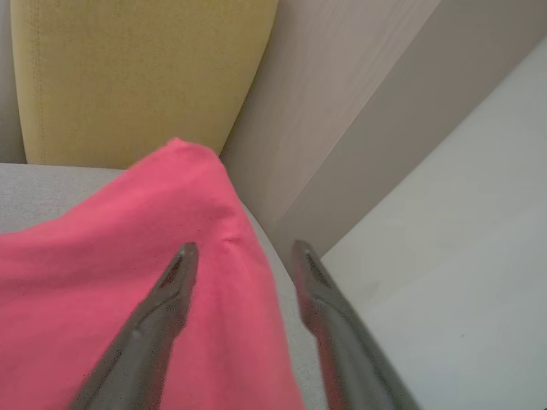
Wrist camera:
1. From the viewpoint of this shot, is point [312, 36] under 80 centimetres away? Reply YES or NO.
YES
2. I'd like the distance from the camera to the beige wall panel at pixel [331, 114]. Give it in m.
Roughly 0.361 metres
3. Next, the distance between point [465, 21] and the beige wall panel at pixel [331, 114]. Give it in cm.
Roughly 14.9 centimetres
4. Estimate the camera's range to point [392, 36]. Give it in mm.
Roughly 302 millimetres
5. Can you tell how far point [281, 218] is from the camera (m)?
Roughly 0.442 metres
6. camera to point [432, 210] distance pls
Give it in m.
Roughly 0.479 metres
